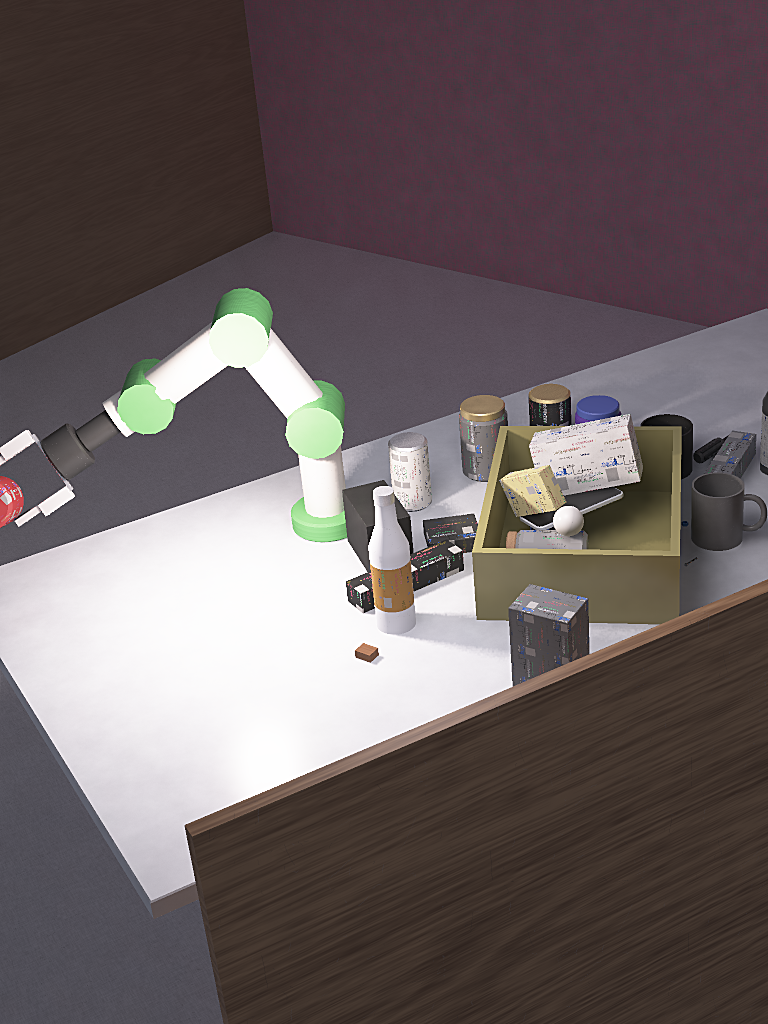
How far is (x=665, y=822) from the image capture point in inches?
74.21

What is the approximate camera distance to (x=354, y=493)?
2523 mm

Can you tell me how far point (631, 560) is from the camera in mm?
2260

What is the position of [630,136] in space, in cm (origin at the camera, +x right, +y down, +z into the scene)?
(83.1, -126.7, 528.0)

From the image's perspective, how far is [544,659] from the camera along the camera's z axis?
2114 mm

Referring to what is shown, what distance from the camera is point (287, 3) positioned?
6.01 metres

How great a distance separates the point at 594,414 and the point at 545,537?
14.26 inches

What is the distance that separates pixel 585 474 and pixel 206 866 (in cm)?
115.5

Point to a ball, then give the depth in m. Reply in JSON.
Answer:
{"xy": [568, 521], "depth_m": 2.375}

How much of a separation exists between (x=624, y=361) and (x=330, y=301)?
2.94 m

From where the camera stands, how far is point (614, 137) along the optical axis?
17.464ft

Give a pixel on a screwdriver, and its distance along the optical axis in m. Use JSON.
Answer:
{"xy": [708, 450], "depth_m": 2.708}

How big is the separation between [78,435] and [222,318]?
14.56 inches

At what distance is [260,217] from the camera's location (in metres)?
6.54

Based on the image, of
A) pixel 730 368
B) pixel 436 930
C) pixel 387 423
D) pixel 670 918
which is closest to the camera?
pixel 436 930

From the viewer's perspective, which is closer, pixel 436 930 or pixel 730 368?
pixel 436 930

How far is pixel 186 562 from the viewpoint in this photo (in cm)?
257.4

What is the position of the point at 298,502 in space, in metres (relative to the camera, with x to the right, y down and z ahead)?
(-0.144, -0.016, 2.643)

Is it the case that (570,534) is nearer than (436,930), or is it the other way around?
(436,930)
